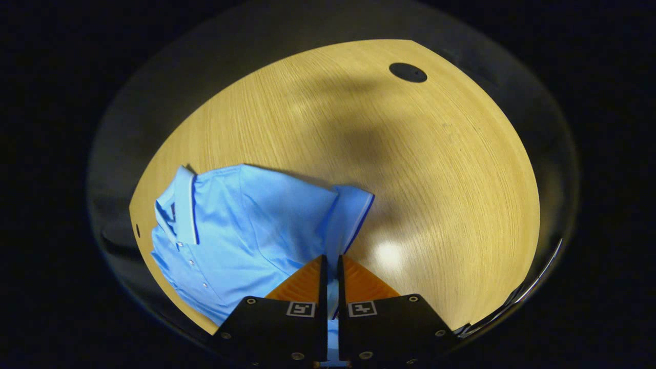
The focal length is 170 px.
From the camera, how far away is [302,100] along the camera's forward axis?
16.1 cm

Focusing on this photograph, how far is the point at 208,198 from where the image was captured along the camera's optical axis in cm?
16.0

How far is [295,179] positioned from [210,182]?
115 millimetres

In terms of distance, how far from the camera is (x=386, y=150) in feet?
0.466

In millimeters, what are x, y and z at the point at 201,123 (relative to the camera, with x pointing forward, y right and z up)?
(186, -210, 121)

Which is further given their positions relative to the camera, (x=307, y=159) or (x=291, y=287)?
(x=307, y=159)

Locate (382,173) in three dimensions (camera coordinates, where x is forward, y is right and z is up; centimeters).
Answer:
(14.1, 4.7, 1.5)

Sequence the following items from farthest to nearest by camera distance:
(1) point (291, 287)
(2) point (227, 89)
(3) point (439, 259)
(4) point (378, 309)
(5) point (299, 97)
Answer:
(2) point (227, 89) > (5) point (299, 97) > (3) point (439, 259) > (1) point (291, 287) > (4) point (378, 309)

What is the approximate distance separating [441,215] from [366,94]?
162 millimetres

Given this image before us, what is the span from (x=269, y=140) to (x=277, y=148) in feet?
0.051

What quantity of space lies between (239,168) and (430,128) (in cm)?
20.9

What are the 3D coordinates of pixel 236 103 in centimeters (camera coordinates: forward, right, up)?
(17.7, -13.4, 13.9)

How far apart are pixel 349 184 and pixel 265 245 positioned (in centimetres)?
10.5

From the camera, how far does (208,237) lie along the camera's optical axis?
15.5 cm

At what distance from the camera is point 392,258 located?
131 millimetres

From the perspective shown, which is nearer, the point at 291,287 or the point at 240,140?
the point at 291,287

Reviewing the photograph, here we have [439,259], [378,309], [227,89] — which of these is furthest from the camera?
[227,89]

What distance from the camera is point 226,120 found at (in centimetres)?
17.5

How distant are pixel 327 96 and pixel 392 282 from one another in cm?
23.1

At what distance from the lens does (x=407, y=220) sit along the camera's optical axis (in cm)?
13.3

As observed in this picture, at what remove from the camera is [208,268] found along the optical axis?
15.2 centimetres

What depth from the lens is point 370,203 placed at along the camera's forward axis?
5.44 inches
